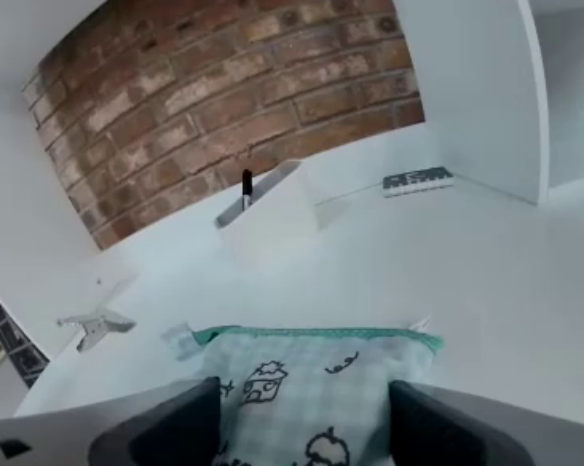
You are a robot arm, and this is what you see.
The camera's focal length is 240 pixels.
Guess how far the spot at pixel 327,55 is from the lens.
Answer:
398mm.
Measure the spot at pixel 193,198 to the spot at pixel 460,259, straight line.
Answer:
481mm.
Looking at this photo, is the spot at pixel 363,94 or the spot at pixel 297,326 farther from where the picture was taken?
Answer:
The spot at pixel 363,94.
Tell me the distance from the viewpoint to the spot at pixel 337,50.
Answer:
395mm.
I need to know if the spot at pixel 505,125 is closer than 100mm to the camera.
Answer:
No.
